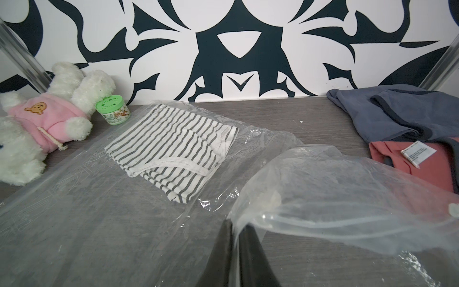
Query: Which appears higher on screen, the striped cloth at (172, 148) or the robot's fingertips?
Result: the striped cloth at (172, 148)
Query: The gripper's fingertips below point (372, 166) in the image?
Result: yes
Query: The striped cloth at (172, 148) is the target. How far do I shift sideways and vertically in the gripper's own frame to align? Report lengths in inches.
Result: left: 5.5 inches, then down: 3.9 inches
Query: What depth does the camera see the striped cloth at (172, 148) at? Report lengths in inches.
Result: 14.8 inches
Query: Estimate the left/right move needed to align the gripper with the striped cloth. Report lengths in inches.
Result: left: 5.5 inches
